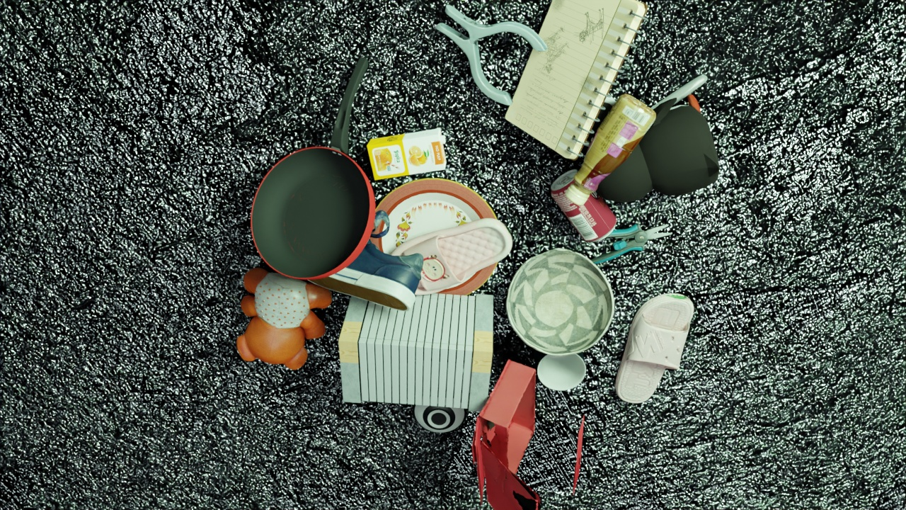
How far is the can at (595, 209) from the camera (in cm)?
105.8
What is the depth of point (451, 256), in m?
1.06
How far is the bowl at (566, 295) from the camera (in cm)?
111.3
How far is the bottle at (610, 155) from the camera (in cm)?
92.9
